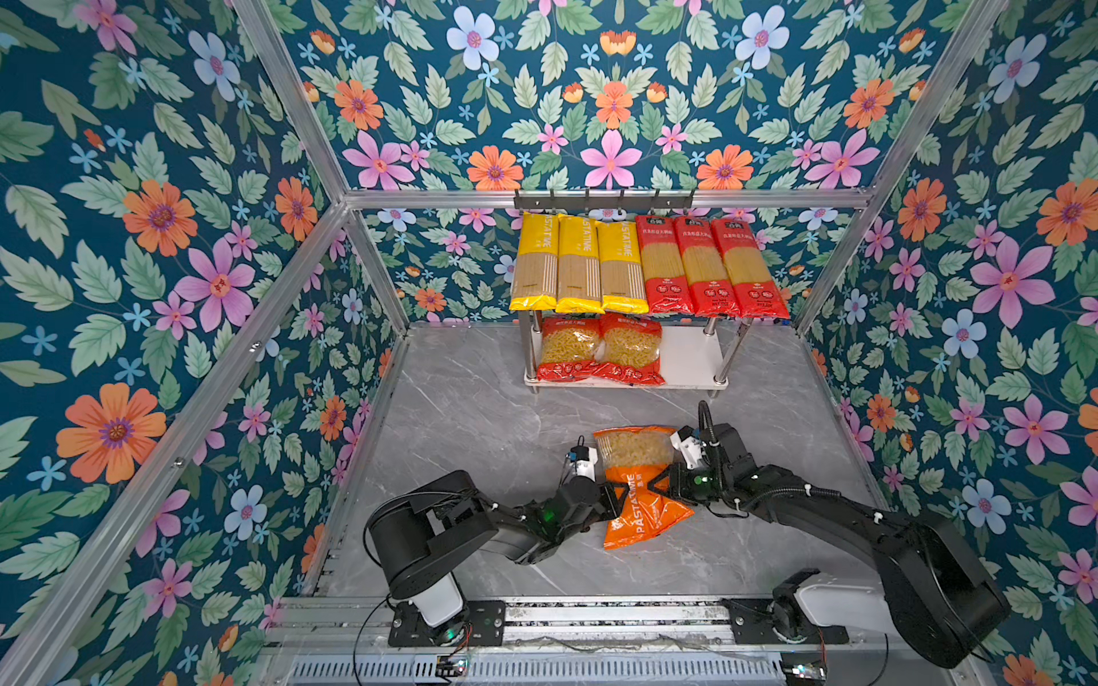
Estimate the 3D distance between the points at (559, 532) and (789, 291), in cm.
91.9
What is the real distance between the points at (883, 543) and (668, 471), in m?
0.382
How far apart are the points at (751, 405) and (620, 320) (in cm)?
39.5
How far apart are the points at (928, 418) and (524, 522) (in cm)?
81.7
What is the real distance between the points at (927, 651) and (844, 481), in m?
0.551
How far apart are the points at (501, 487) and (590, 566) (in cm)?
25.7
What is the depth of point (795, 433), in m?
1.003
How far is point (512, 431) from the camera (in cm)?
100.8
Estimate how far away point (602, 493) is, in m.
0.780
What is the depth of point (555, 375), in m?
0.991
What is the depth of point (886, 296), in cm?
93.3
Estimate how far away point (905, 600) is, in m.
0.438
